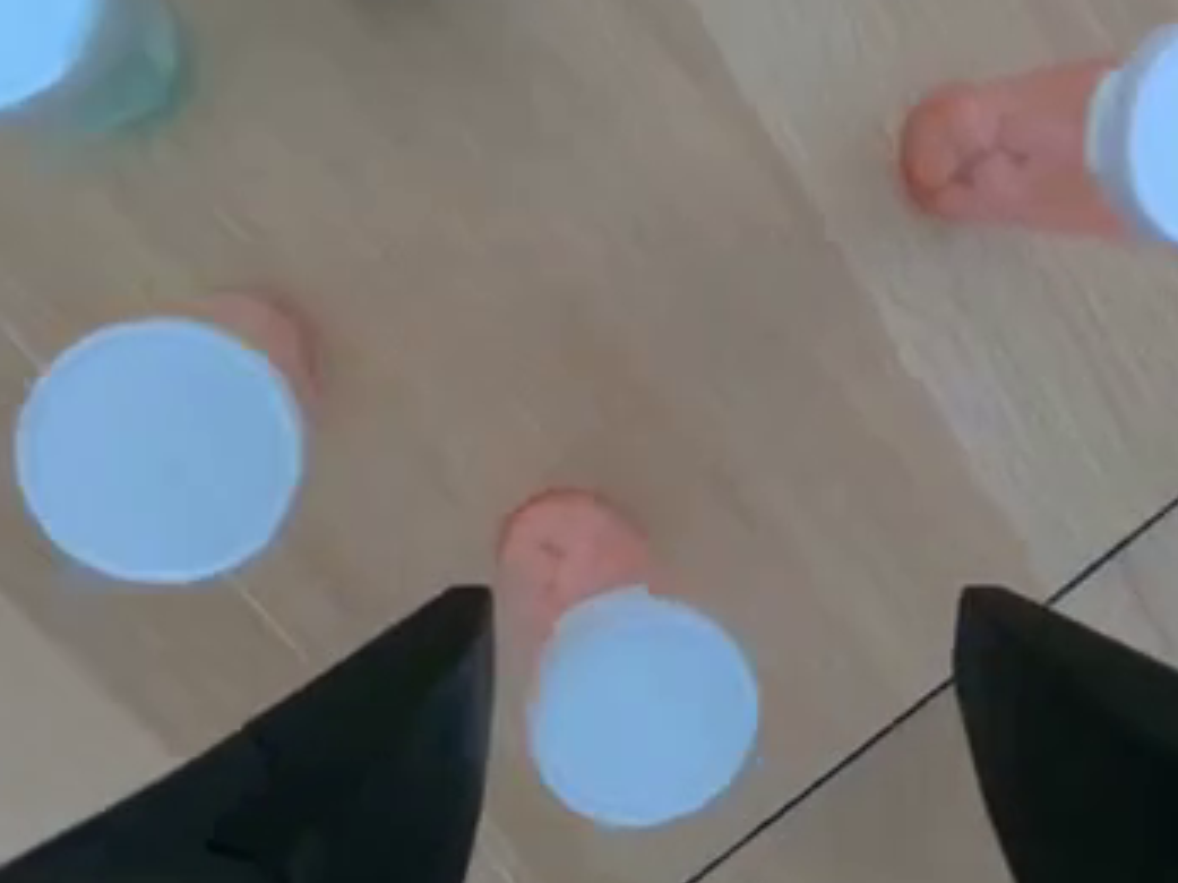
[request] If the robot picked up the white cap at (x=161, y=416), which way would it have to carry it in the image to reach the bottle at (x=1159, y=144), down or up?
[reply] up
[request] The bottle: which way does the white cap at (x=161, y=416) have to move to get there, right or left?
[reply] right
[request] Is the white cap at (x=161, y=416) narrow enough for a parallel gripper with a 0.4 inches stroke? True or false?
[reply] false
